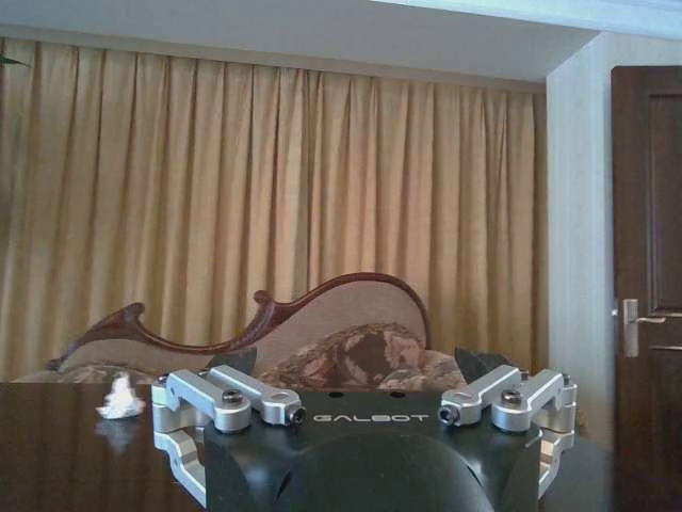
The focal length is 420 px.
- estimated depth of the surface at x=575, y=114: 2.10 m
- the surface at x=575, y=114 → the surface at x=606, y=128 length: 0.27 m
- the surface at x=246, y=288 depth from viewpoint: 2.44 m
- distance to the surface at x=32, y=123 minus distance to the surface at x=606, y=128: 0.47 m
